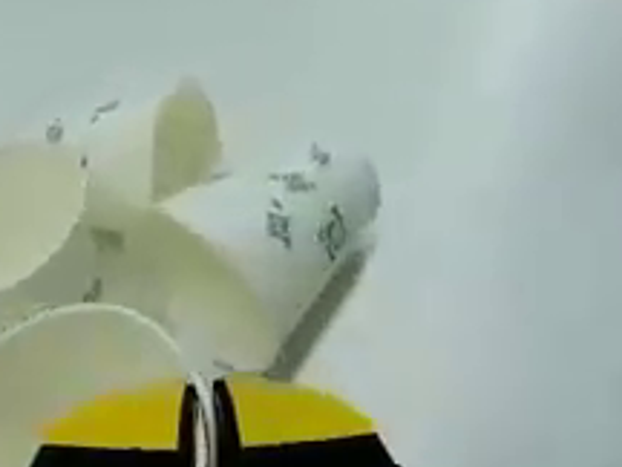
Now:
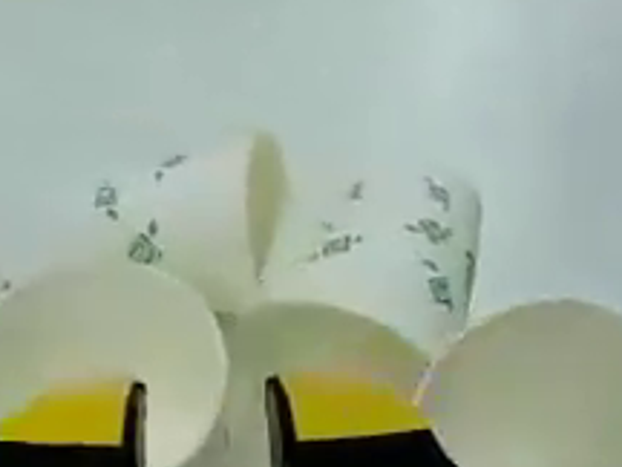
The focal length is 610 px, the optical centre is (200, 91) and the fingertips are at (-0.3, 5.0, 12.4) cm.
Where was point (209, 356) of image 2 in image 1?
[82, 258]
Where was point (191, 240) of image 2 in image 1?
[107, 164]
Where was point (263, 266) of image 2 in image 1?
[161, 199]
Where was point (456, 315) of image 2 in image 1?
[297, 251]
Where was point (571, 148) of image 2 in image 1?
[495, 149]
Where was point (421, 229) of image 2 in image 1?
[283, 178]
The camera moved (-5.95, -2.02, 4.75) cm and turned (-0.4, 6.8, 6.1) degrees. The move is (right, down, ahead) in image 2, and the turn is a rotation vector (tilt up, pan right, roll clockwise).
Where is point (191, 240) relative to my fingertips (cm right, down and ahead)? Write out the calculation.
In image 1: (107, 164)
Lens distortion: small
Corrected for the turn = (107, 164) rotated by (0.4, -6.8, -6.1) degrees = (40, 175)
Disparity in x = 40 - 191 = -151 px
Pixels from centre = 40 - 200 = -160 px
Depth = (focal length · move right - pixels from centre · move ahead) / disparity = (610 · (-5.95) - (-160) · 4.75) / (-151) = (-3629.5 - (-760)) / (-151) = -2869.5 / (-151) = 19.0 cm
Right of the camera = (x - centre x) · depth / focal length = (191 - 200) · 19.0 / 610 = -0.3 cm
Down from the camera = (y - centre y) · depth / focal length = (240 - 91) · 19.0 / 610 = 4.6 cm
From the fingertips = (right, down, depth) - fingertips = (-0.3, 4.6, 19.0) - (-0.3, 5.0, 12.4) = (0.0, -0.4, 6.6) cm
Between the fingers? no
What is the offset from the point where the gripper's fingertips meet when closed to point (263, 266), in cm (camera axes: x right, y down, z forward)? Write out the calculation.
In image 1: (161, 199)
Lens distortion: small
Corrected for the turn = (161, 199) rotated by (0.4, -6.8, -6.1) degrees = (99, 204)
Disparity in x = 99 - 263 = -164 px
Pixels from centre = 99 - 200 = -101 px
Depth = (focal length · move right - pixels from centre · move ahead) / disparity = (610 · (-5.95) - (-101) · 4.75) / (-164) = (-3629.5 - (-479.75)) / (-164) = -3149.75 / (-164) = 19.2 cm
Right of the camera ≈ 2.1 cm
Down from the camera ≈ 5.7 cm
From the fingertips = (right, down, depth) - fingertips = (2.1, 5.7, 19.2) - (-0.3, 5.0, 12.4) = (2.4, 0.7, 6.8) cm
Between the fingers? no
